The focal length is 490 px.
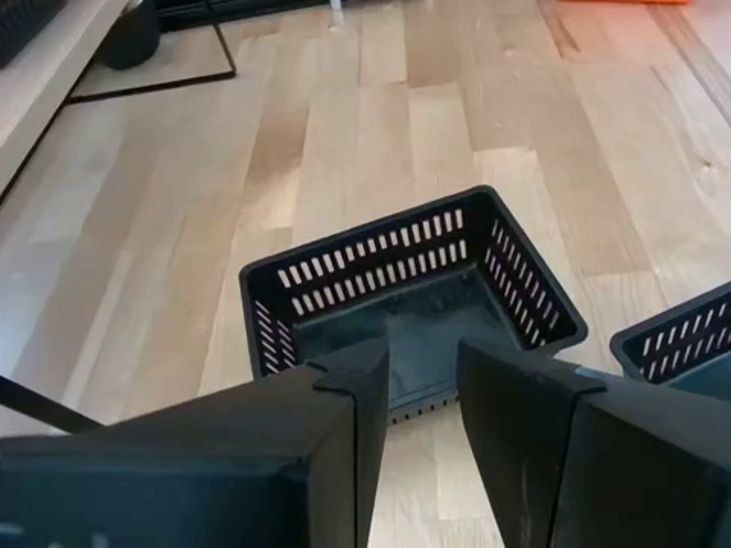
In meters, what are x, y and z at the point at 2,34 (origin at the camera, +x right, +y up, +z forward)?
(-0.201, 0.133, 0.277)

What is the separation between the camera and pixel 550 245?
322 mm

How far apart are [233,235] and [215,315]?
0.240ft

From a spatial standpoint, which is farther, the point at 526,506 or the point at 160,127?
the point at 160,127

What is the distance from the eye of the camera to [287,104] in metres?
0.481

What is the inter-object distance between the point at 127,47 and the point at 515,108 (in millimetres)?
446

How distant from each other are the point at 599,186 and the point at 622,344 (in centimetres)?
16.8

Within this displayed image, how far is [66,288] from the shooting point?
0.379m

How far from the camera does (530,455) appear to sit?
0.243 ft

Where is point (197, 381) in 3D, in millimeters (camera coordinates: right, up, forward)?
(-105, -67, 309)

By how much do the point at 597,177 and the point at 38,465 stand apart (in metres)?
0.377

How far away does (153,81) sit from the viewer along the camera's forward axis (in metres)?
0.556

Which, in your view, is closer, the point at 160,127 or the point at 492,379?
the point at 492,379

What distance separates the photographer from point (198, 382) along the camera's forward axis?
0.308 meters

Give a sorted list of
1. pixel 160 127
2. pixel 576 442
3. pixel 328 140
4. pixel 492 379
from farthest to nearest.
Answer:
pixel 160 127 → pixel 328 140 → pixel 492 379 → pixel 576 442

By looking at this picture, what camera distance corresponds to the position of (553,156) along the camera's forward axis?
0.372 m

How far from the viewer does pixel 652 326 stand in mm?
218

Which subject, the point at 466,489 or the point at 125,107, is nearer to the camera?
the point at 466,489

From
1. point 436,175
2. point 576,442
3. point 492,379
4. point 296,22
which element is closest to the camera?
point 576,442

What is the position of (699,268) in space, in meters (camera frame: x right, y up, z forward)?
(0.204, 0.003, 0.292)

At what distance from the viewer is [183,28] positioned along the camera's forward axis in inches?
24.61

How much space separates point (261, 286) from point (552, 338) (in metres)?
0.161

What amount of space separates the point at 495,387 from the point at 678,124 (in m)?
0.383
